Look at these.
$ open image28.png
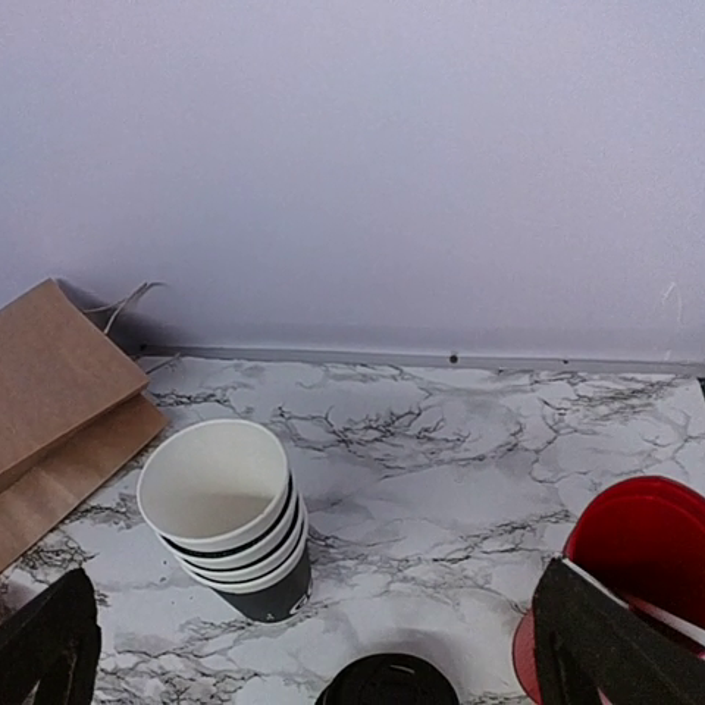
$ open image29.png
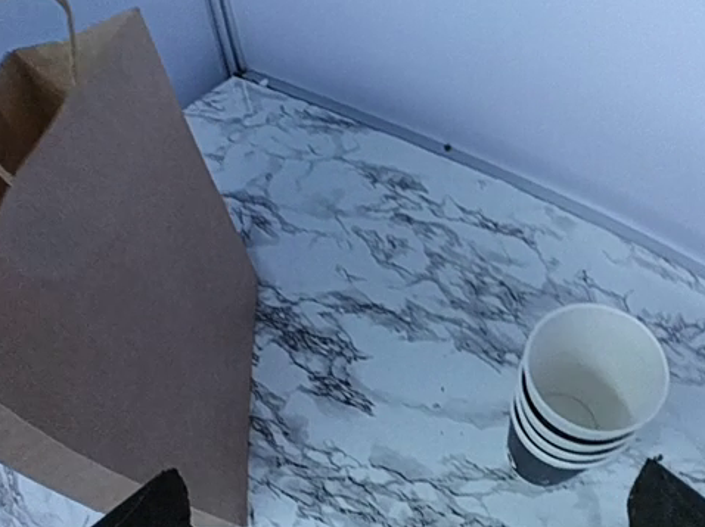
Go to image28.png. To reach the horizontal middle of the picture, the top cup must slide right.
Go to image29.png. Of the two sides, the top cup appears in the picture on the right.
